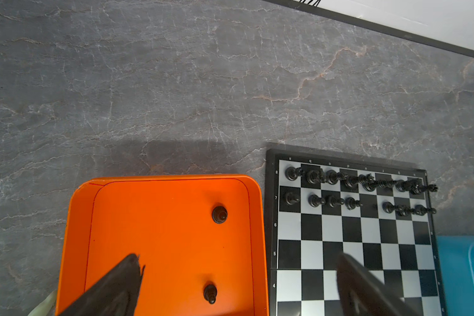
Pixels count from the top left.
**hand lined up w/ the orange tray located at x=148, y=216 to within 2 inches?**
No.

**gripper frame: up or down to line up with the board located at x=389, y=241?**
It's down in the gripper's frame.

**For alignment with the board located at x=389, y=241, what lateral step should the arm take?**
Something like 22.0 centimeters right.

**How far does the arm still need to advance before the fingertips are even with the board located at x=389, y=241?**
Close to 15.1 centimeters.

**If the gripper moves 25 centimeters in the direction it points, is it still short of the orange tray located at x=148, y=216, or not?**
No.

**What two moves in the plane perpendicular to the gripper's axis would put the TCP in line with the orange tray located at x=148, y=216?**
Move 10.6 centimeters left and 9.7 centimeters down.

